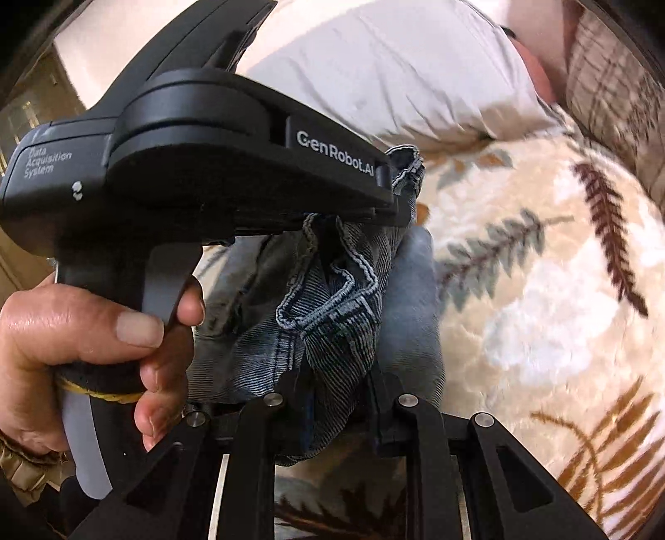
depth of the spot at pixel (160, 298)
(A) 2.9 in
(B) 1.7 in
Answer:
A
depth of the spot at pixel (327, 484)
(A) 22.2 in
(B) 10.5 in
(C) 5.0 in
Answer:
C
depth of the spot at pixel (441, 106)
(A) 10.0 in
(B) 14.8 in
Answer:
A
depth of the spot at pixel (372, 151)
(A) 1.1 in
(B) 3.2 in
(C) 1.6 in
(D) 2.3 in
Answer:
B
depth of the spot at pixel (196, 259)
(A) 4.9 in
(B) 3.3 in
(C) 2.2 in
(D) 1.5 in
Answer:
B
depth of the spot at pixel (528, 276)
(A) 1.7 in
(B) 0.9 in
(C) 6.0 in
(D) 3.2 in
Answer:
C
